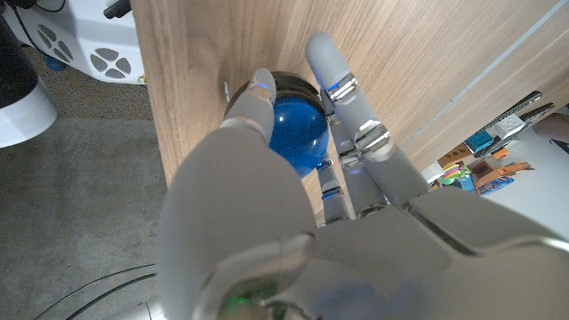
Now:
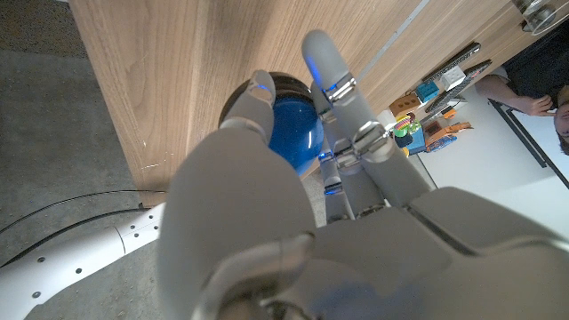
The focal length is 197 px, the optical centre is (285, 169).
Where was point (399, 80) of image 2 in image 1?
[451, 138]
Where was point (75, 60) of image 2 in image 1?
[137, 121]
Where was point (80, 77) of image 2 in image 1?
[139, 136]
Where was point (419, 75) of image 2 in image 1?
[472, 131]
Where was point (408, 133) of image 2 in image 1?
[456, 180]
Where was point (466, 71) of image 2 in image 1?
[522, 117]
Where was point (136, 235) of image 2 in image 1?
hidden
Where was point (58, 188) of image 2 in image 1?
[110, 239]
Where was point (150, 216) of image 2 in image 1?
hidden
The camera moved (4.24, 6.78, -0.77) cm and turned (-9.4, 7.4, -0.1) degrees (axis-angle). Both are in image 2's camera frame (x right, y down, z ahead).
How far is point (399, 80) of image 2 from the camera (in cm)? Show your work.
Match in image 1: (451, 138)
Lens distortion: small, but non-square pixels can throw off triangulation
Estimated depth ≈ 54.3 cm
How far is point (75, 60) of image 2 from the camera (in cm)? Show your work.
Match in image 1: (137, 121)
Lens distortion: small, but non-square pixels can throw off triangulation
Estimated depth ≈ 98.0 cm
